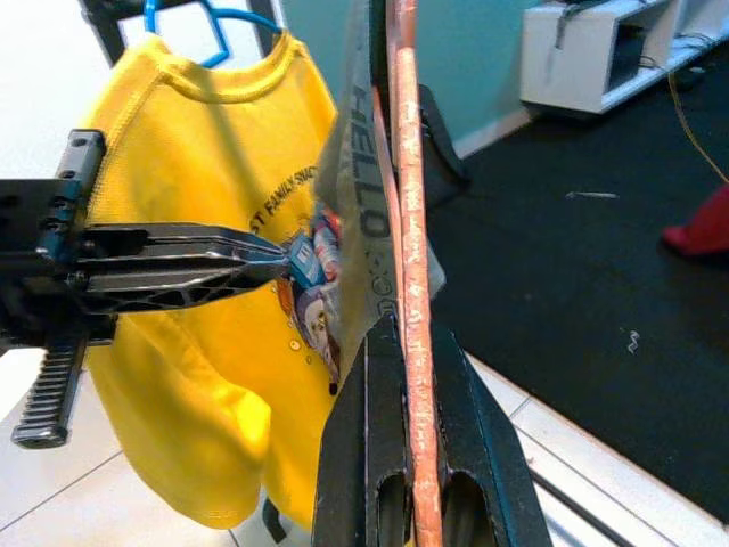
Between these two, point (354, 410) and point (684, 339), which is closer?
point (354, 410)

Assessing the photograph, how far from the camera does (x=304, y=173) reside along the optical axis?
446 mm

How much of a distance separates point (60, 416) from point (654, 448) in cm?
96.0

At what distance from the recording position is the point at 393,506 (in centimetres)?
6.7

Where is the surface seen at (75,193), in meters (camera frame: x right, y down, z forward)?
(-0.107, -0.029, 0.176)

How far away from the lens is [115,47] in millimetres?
411

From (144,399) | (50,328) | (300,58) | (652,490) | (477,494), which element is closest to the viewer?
(477,494)

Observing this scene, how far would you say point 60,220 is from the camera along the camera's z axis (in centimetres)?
16.8

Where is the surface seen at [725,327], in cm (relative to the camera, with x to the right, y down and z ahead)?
(76.6, 12.0, 97.3)

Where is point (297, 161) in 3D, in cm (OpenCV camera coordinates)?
(-6.0, -10.2, 43.8)

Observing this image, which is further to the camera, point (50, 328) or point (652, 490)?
point (652, 490)

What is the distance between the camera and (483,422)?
0.074 metres

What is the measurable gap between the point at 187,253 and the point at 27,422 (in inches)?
2.99

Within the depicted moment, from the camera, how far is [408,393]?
0.241ft

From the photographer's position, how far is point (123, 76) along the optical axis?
292mm

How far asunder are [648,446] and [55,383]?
0.959 metres

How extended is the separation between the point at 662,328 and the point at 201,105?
3.410 ft

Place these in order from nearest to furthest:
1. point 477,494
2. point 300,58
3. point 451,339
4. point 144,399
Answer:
point 477,494 < point 451,339 < point 144,399 < point 300,58

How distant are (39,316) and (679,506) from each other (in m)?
0.953

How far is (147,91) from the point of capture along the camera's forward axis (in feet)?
1.009

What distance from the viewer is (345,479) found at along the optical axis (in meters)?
0.066

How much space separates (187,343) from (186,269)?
157 millimetres
